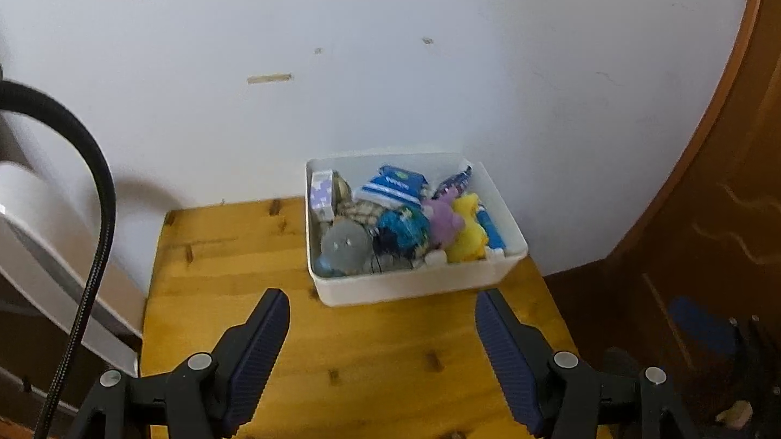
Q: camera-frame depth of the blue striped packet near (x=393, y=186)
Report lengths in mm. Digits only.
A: 426
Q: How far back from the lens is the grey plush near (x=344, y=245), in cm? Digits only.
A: 37.5
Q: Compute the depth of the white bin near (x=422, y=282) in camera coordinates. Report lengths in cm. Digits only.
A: 38.8
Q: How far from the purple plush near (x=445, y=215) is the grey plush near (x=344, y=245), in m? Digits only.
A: 0.130
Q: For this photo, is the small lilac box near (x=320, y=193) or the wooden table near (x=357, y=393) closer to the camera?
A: wooden table
